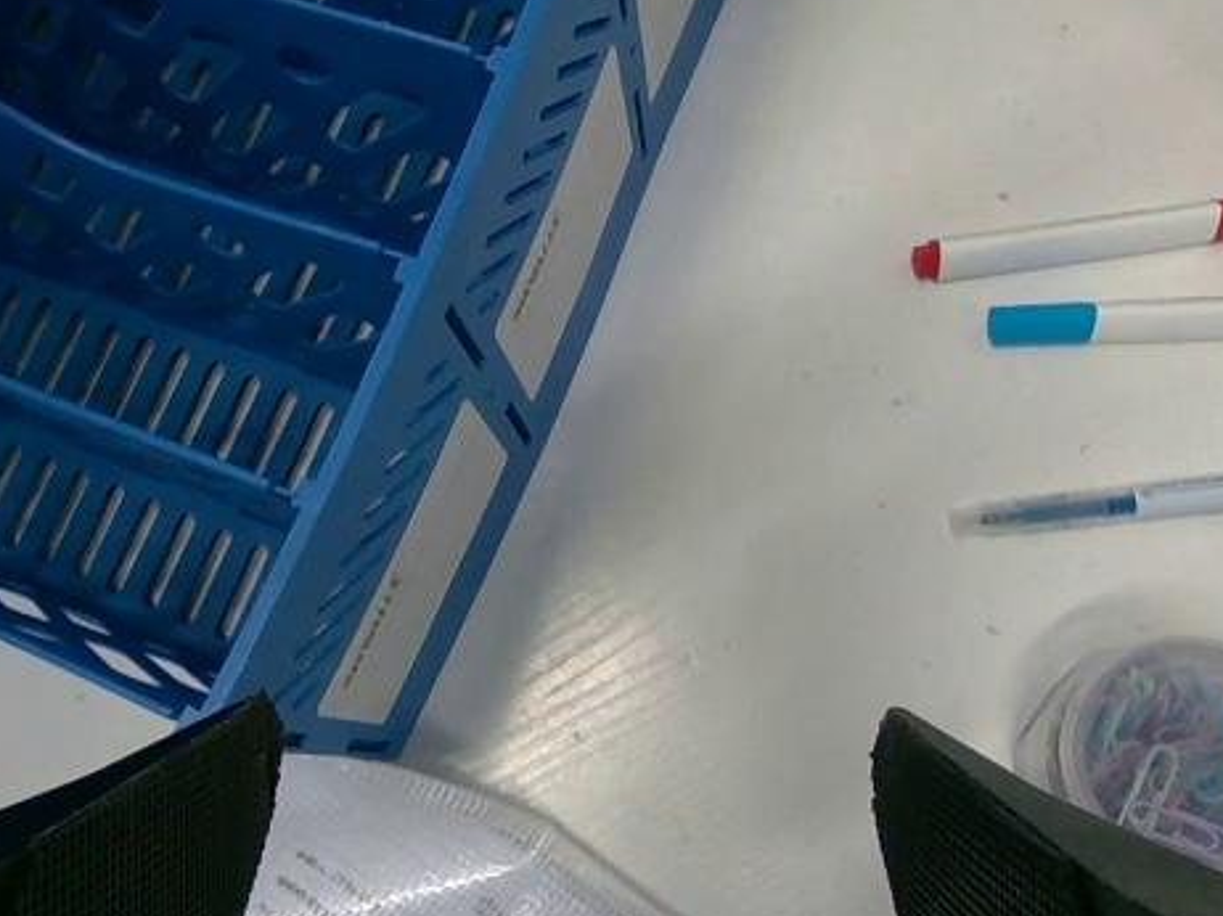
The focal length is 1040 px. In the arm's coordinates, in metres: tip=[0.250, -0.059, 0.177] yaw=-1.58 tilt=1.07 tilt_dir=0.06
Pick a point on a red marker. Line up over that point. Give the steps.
Red marker: at (1118, 231)
Spot straight below the gripper: (664, 759)
Gap right in the picture: about 0.141 m
Gap up in the picture: about 0.164 m
Picture right, in the arm's axes = (cos(yaw), sin(yaw)) = (cos(-1.58), sin(-1.58)) = (-0.009, -1.000)
Picture up, in the arm's axes = (-sin(yaw), cos(yaw)) = (1.000, -0.009)
Move = gap right * picture right + gap up * picture up = 0.141 * (-0.009, -1.000) + 0.164 * (1.000, -0.009) = (0.163, -0.142) m
New position = tip + move = (0.250, -0.059) + (0.163, -0.142) = (0.413, -0.201) m
Distance to move = sqrt(0.163^2 + (-0.142)^2) = 0.216 m
Lined up before the move (within 0.02 m)? 0.216 >= 0.02, so no
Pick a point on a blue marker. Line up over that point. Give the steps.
Blue marker: at (1197, 319)
Spot straight below the gripper: (664, 759)
Gap right in the picture: about 0.163 m
Gap up in the picture: about 0.135 m
Picture right, in the arm's axes = (cos(yaw), sin(yaw)) = (cos(-1.58), sin(-1.58)) = (-0.009, -1.000)
Picture up, in the arm's axes = (-sin(yaw), cos(yaw)) = (1.000, -0.009)
Move = gap right * picture right + gap up * picture up = 0.163 * (-0.009, -1.000) + 0.135 * (1.000, -0.009) = (0.134, -0.164) m
New position = tip + move = (0.250, -0.059) + (0.134, -0.164) = (0.384, -0.223) m
Distance to move = sqrt(0.134^2 + (-0.164)^2) = 0.212 m
Lined up before the move (within 0.02 m)? 0.212 >= 0.02, so no
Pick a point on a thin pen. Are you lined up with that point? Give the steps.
Thin pen: at (1211, 496)
Spot straight below the gripper: (664, 759)
Gap right in the picture: about 0.162 m
Gap up in the picture: about 0.077 m
Picture right, in the arm's axes = (cos(yaw), sin(yaw)) = (cos(-1.58), sin(-1.58)) = (-0.009, -1.000)
Picture up, in the arm's axes = (-sin(yaw), cos(yaw)) = (1.000, -0.009)
Move = gap right * picture right + gap up * picture up = 0.162 * (-0.009, -1.000) + 0.077 * (1.000, -0.009) = (0.076, -0.163) m
New position = tip + move = (0.250, -0.059) + (0.076, -0.163) = (0.326, -0.222) m
Distance to move = sqrt(0.076^2 + (-0.163)^2) = 0.180 m
Lined up (within 0.02 m)? 0.180 >= 0.02, so no
